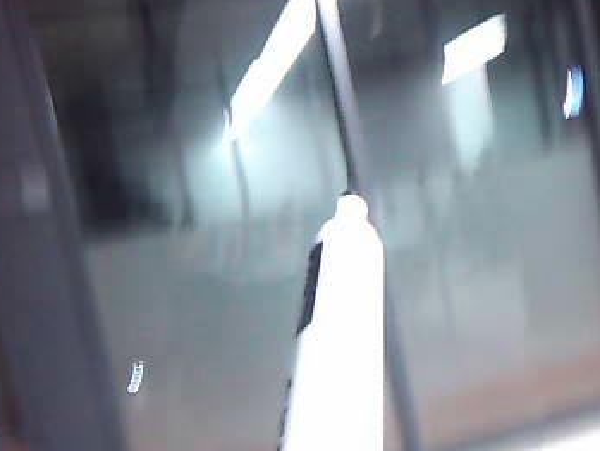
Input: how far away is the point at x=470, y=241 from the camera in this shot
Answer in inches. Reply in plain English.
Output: Measured from the camera, the point at x=470, y=241 is 73.5 in away.
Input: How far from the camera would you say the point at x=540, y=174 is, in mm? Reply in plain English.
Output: The estimated depth of the point at x=540, y=174 from the camera is 1878 mm.
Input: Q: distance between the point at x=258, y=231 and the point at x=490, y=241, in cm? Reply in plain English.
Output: Measured point to point, the point at x=258, y=231 and the point at x=490, y=241 are 56.3 cm apart.
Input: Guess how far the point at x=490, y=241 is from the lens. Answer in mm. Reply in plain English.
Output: The range from the camera to the point at x=490, y=241 is 1872 mm.
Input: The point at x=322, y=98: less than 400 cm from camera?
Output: Yes
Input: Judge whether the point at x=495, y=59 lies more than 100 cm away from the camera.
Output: Yes
